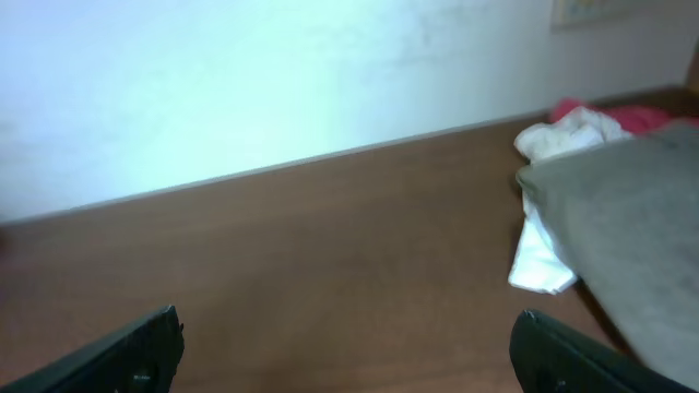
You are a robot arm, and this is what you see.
How far forward, along the gripper's axis, is the grey garment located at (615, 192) from the tips of the jaws? Use a full sentence.
The along-axis distance from the fingertips to the grey garment works out to 276 mm.
Compared with the jaws, is the grey garment on the left or the right? Use a full sentence.
Relative to the gripper, the grey garment is on the right.
